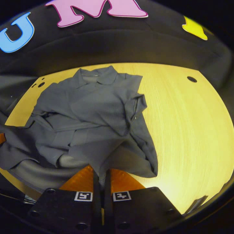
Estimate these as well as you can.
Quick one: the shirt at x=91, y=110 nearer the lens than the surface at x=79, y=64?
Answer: Yep.
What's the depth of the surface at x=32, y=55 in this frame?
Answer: Around 34.1 cm.
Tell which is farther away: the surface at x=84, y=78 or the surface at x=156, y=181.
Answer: The surface at x=84, y=78.
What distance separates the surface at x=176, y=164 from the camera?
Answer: Around 20.0 cm.
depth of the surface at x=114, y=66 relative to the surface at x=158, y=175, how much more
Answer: Around 31.6 cm.
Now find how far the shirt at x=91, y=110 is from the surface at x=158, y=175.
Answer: Around 24.2 cm.
